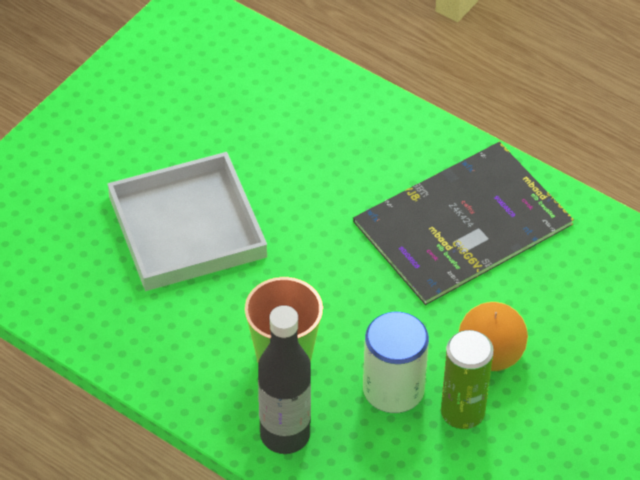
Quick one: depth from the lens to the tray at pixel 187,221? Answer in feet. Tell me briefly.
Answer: 8.4ft.
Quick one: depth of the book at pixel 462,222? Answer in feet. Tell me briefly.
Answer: 8.4ft.
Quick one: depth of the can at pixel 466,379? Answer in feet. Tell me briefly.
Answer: 7.5ft.
